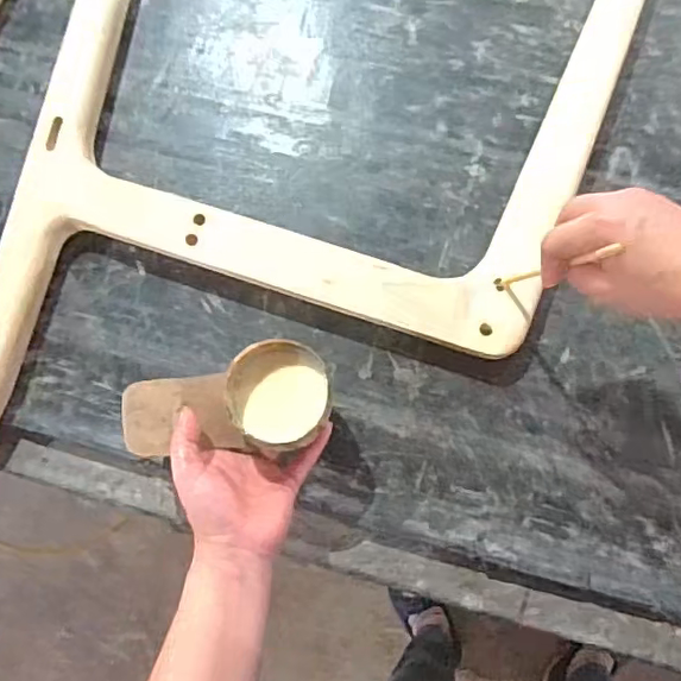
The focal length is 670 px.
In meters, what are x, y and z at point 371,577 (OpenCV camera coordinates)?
(0.028, 0.208, 0.574)

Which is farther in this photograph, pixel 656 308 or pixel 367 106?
pixel 367 106

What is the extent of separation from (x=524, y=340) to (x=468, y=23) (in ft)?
1.017

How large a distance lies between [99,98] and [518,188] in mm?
407

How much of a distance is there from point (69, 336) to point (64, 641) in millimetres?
859

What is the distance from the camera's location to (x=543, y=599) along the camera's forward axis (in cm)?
55.1

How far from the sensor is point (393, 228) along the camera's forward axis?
24.15 inches

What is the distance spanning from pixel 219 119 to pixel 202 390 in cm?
27.7

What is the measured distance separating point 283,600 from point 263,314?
2.673ft

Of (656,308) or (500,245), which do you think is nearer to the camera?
(656,308)

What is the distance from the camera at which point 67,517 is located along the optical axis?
1.279 metres

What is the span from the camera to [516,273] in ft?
1.828

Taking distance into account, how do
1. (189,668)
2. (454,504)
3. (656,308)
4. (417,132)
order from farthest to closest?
(417,132)
(454,504)
(189,668)
(656,308)

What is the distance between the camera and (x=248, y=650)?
0.438 metres

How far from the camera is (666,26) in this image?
609mm

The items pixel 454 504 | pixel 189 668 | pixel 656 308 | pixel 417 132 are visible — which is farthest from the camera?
pixel 417 132

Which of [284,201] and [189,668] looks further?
[284,201]

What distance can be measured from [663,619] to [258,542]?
1.103ft

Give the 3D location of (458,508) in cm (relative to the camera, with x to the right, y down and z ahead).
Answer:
(10.2, 14.5, 56.1)

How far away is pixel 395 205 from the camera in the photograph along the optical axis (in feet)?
2.022

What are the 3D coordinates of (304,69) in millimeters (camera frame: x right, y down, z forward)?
(-32, -259, 652)

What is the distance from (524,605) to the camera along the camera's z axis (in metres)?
0.553

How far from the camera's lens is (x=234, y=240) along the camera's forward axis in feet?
1.978
